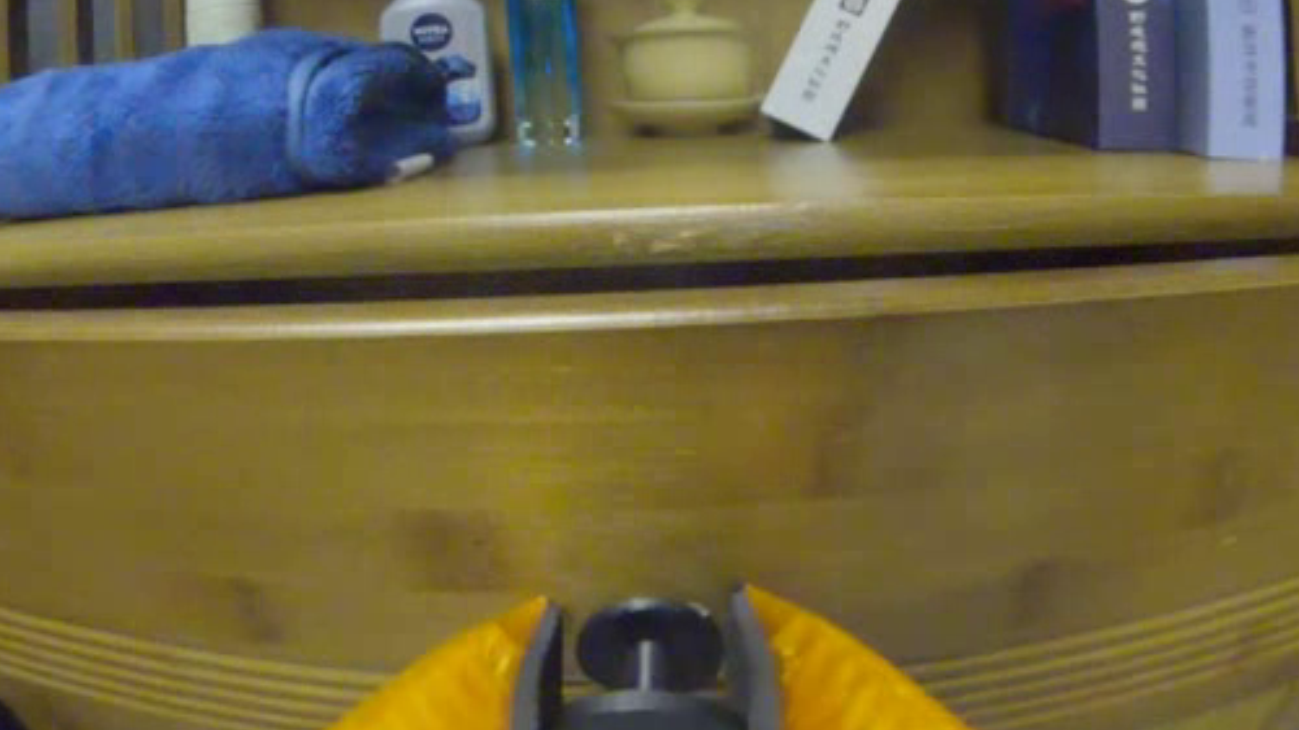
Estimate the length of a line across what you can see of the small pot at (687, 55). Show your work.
Actual size: about 6.3 cm
Opposite edges: (622, 50), (746, 44)
Size in pixels = sqrt((746 - 622)^2 + (50 - 44)^2) = 124 px
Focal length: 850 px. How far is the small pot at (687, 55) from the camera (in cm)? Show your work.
Depth = focal length * actual size / size in pixels = 850 * 6.3 / 124 = 43.2 cm
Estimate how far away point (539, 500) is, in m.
0.169
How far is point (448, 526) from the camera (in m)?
0.171
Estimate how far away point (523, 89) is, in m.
0.447
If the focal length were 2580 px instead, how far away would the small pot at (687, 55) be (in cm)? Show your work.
Depth = focal length * actual size / size in pixels = 2580 * 6.3 / 124 = 131.1 cm
